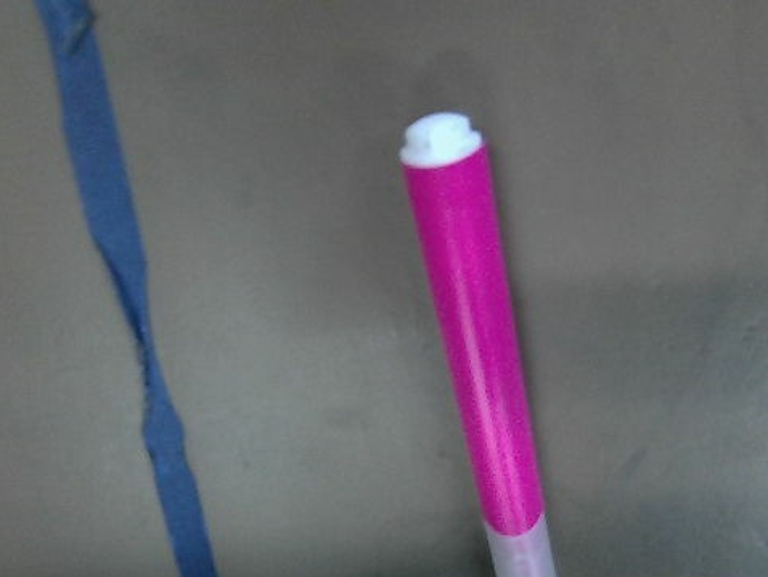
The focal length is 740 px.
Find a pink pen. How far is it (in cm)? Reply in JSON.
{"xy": [445, 164], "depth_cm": 13.4}
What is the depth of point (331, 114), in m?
0.133
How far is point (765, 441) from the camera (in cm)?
18.0
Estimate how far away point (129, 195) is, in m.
0.139
